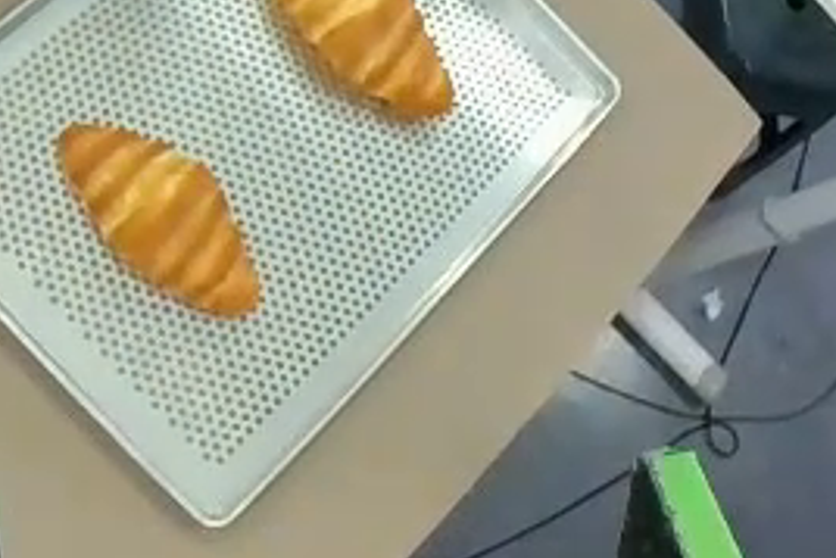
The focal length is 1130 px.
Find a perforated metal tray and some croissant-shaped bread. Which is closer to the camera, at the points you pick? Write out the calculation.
Perforated metal tray: pixel (160, 42), depth ≈ 69.4 cm
Croissant-shaped bread: pixel (160, 207), depth ≈ 61.8 cm
Compare the depths: 61.8 < 69.4
Answer: croissant-shaped bread
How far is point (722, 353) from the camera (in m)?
1.771
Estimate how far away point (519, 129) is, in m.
0.742
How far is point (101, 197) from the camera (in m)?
0.623
